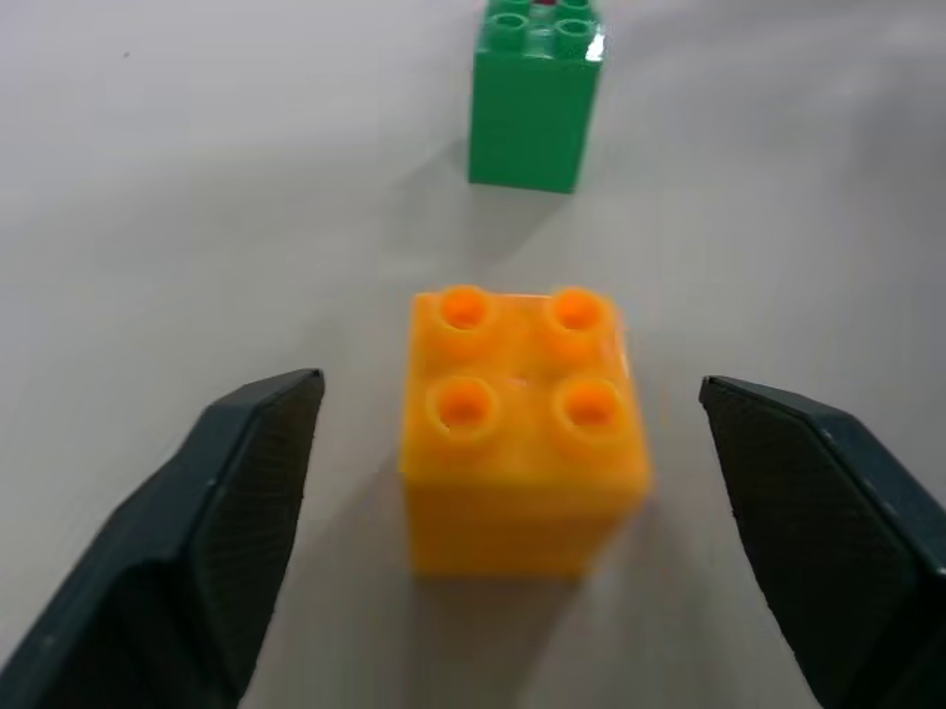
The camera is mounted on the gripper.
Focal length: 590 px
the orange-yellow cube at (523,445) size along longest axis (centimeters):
4.9
